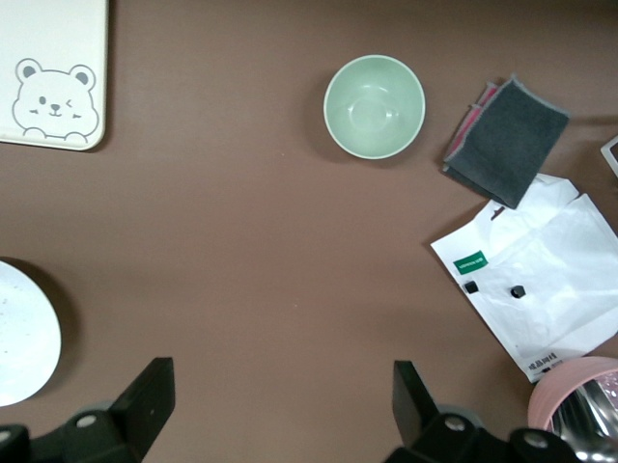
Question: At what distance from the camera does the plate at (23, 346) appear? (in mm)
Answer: 540

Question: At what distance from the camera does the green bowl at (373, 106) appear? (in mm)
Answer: 488

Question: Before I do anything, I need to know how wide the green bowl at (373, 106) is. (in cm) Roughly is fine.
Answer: 12

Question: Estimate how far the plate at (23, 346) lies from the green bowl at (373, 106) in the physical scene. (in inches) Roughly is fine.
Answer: 24

